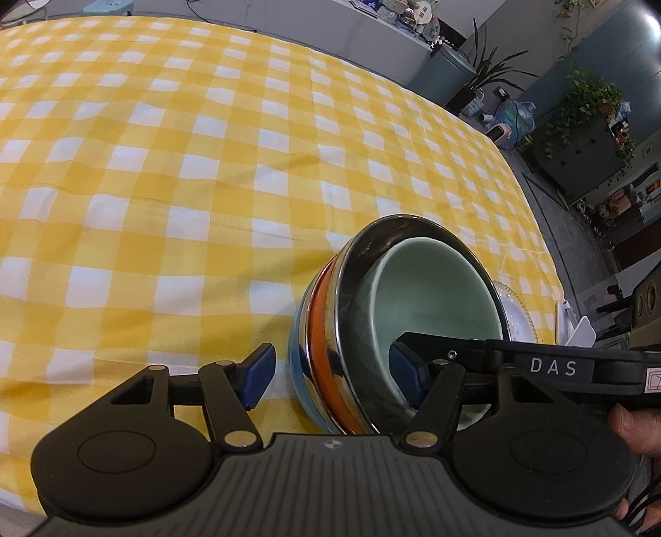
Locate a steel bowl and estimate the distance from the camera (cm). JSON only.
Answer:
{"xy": [351, 331], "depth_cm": 12.0}

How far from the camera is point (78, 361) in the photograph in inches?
5.13

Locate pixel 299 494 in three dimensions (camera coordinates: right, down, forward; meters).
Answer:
(-0.006, 0.038, 0.044)

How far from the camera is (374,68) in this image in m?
1.489

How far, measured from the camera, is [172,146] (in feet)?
0.725

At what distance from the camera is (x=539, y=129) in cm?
215.4

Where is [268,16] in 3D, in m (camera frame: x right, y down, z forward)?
(-0.326, -1.288, 1.115)

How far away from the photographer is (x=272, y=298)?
8.34 inches

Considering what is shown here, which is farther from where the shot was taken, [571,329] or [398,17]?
[398,17]

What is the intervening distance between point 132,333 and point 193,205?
105mm

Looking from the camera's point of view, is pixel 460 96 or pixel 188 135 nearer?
pixel 188 135

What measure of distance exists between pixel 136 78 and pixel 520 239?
60.7 cm

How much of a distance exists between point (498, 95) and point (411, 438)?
8.824 ft

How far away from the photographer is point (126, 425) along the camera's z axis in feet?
0.180

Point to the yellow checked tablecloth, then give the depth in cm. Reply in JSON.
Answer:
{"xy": [206, 165], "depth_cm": 23.0}

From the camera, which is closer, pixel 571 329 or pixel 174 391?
pixel 174 391

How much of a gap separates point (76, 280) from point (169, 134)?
151 millimetres

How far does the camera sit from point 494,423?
60mm

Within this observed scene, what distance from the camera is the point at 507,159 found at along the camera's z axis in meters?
2.038

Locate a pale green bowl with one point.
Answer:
[433, 298]
